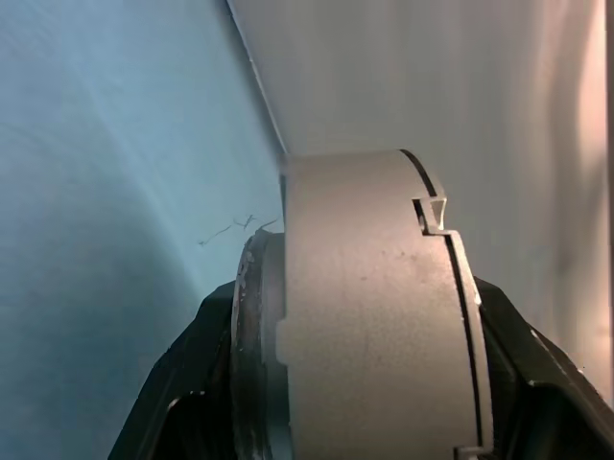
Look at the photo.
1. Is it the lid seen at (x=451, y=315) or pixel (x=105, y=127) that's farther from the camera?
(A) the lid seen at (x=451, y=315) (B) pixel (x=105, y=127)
B
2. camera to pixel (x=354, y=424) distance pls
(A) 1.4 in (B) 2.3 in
B
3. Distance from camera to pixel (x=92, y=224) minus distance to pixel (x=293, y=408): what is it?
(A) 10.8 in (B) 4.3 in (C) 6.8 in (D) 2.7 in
D
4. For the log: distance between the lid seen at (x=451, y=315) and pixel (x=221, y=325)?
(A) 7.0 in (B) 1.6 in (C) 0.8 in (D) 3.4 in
B
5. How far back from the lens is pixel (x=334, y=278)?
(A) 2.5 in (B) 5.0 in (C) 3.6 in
A
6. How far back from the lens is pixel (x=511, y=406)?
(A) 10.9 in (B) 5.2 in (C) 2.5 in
C
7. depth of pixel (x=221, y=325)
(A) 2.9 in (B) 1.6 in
A
